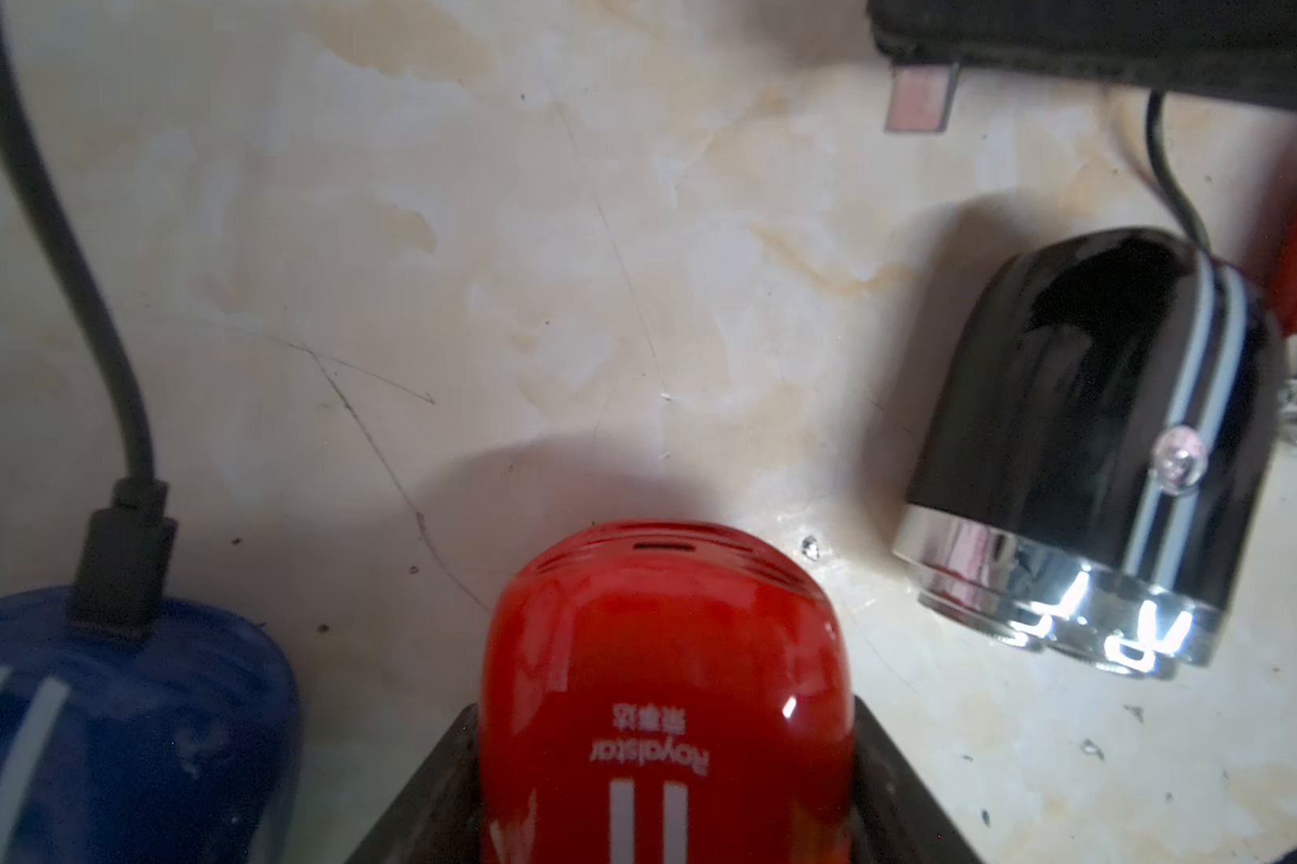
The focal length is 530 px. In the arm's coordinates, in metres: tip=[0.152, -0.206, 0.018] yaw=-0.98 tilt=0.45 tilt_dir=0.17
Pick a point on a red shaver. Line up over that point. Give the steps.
Red shaver: pixel (665, 631)
Where the gripper would land: (649, 741)
Error right in the image ≈ -0.003 m
Error up in the image ≈ 0.028 m
Image right, in the arm's axes = (cos(yaw), sin(yaw)) = (cos(-0.98), sin(-0.98)) = (0.557, -0.830)
Image up, in the arm's axes = (-sin(yaw), cos(yaw)) = (0.830, 0.557)
Move = error right * image right + error up * image up = -0.003 * (0.557, -0.830) + 0.028 * (0.830, 0.557) = (0.022, 0.018) m
Goal = tip + move = (0.152, -0.206) + (0.022, 0.018) = (0.174, -0.188) m
Distance to move = sqrt(0.022^2 + 0.018^2) = 0.028 m
Lined up before the move (within 0.02 m)? 0.028 >= 0.02, so no
